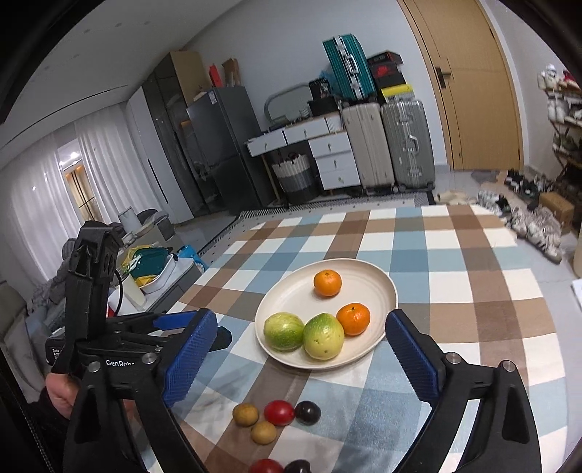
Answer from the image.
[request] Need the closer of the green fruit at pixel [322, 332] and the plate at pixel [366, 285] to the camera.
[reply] That's the green fruit.
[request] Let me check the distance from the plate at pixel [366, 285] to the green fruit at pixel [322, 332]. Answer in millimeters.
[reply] Roughly 127mm in a straight line.
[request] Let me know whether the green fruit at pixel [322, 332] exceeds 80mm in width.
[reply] nope
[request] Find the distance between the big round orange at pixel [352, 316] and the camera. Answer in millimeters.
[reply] Estimated at 248mm.
